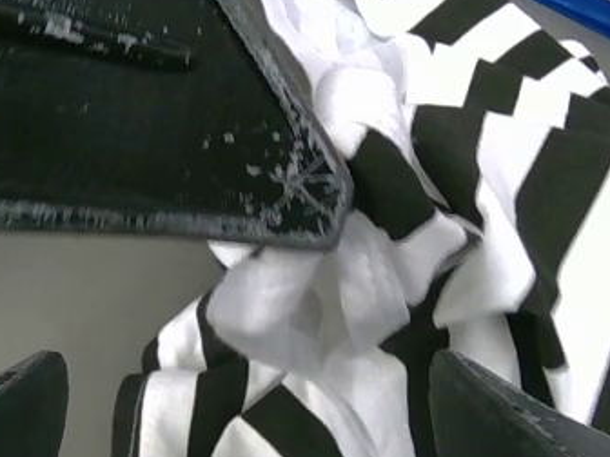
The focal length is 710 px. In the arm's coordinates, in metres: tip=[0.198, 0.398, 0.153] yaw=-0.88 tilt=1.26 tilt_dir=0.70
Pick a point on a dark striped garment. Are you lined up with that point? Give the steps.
Dark striped garment: at (278, 456)
Spot straight below the gripper: (247, 367)
Error right in the picture: about 0.009 m
Error up in the picture: about -0.002 m
Picture right, in the arm's axes = (cos(yaw), sin(yaw)) = (cos(-0.88), sin(-0.88)) = (0.637, -0.771)
Picture up, in the arm's axes = (-sin(yaw), cos(yaw)) = (0.771, 0.637)
Move = error right * picture right + error up * picture up = 0.009 * (0.637, -0.771) + (-0.002) * (0.771, 0.637) = (0.004, -0.008) m
New position = tip + move = (0.198, 0.398) + (0.004, -0.008) = (0.202, 0.390) m
Distance to move = sqrt(0.004^2 + (-0.008)^2) = 0.009 m
Lined up (within 0.02 m)? 0.009 < 0.02, so yes
